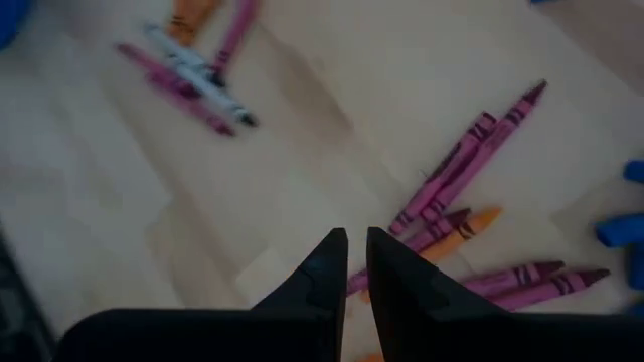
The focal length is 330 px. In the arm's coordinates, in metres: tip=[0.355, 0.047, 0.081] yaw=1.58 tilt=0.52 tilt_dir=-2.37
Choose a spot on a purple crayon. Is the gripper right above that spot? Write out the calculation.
Purple crayon: at (441, 227)
Where the gripper would land: (399, 215)
Error right in the image ≈ 0.024 m
Error up in the image ≈ -0.006 m
Image right, in the arm's axes = (cos(yaw), sin(yaw)) = (cos(1.58), sin(1.58)) = (-0.009, 1.000)
Image up, in the arm's axes = (-sin(yaw), cos(yaw)) = (-1.000, -0.009)
Move = error right × image right + error up × image up = 0.024 × (-0.009, 1.000) + (-0.006) × (-1.000, -0.009) = (0.006, 0.024) m
Goal = tip + move = (0.355, 0.047) + (0.006, 0.024) = (0.361, 0.071) m
Distance to move = √(0.006² + 0.024²) = 0.025 m
Lined up (within 0.02 m)? 0.025 ≥ 0.02, so no
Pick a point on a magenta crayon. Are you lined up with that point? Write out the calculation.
Magenta crayon: at (477, 134)
Where the gripper would land: (399, 215)
Error right in the image ≈ 0.042 m
Error up in the image ≈ 0.046 m
Image right, in the arm's axes = (cos(yaw), sin(yaw)) = (cos(1.58), sin(1.58)) = (-0.009, 1.000)
Image up, in the arm's axes = (-sin(yaw), cos(yaw)) = (-1.000, -0.009)
Move = error right × image right + error up × image up = 0.042 × (-0.009, 1.000) + 0.046 × (-1.000, -0.009) = (-0.046, 0.042) m
Goal = tip + move = (0.355, 0.047) + (-0.046, 0.042) = (0.309, 0.089) m
Distance to move = √((-0.046)² + 0.042²) = 0.062 m
Lined up (within 0.02 m)? 0.062 ≥ 0.02, so no
